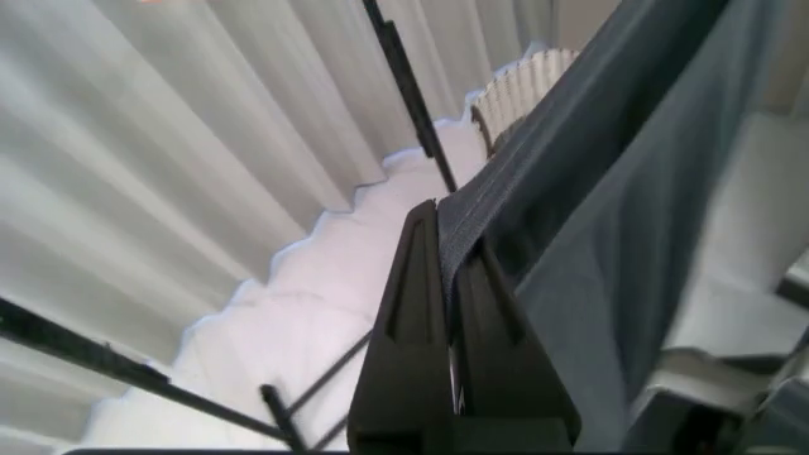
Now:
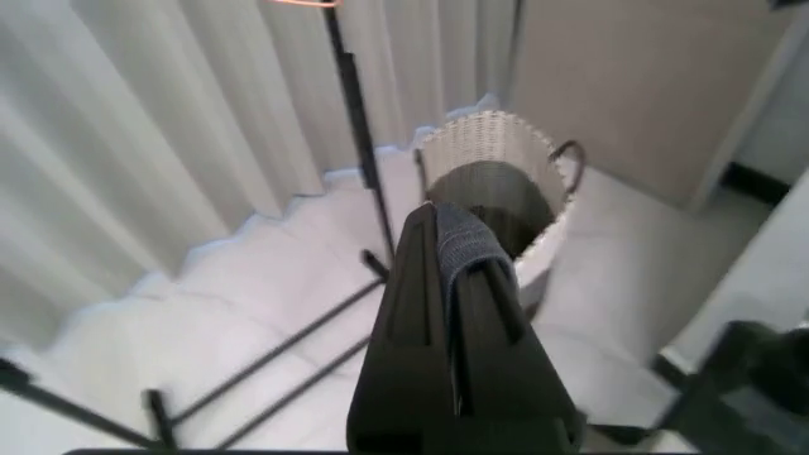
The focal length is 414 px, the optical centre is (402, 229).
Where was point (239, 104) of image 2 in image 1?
[291, 107]
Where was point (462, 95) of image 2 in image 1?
[506, 52]
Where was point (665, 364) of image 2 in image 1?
[790, 286]
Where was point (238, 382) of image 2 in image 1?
[340, 368]
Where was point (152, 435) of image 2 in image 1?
[274, 424]
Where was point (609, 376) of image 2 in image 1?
[727, 309]
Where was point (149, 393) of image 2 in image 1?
[263, 389]
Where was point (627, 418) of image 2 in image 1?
[759, 346]
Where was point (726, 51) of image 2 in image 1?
out of view
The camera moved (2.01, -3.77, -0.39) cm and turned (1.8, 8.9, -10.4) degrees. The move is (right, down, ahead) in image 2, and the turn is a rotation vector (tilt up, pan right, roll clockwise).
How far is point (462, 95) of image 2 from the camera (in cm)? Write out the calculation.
Same point in image 1: (506, 52)
Lens distortion: small
With the camera's turn undone = (506, 52) rotated by (-1.8, -8.9, 10.4) degrees = (467, 87)
Shift in y = 87 - 95 = -8 px, too small to triangulate
Depth: about 179.9 cm
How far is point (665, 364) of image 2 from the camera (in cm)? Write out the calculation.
Same point in image 1: (790, 286)
Lens distortion: small
With the camera's turn undone = (790, 286) rotated by (-1.8, -8.9, 10.4) degrees = (671, 348)
Shift in y = 348 - 364 = -16 px
Pixels from centre = 348 - 229 = 119 px
Depth = (focal length * move down - pixels from centre * move ahead) / shift = (414 * (-3.77) - 119 * (-0.39)) / (-16) = (-1560.78 - (-46.41)) / (-16) = -1514.37 / (-16) = 94.6 cm
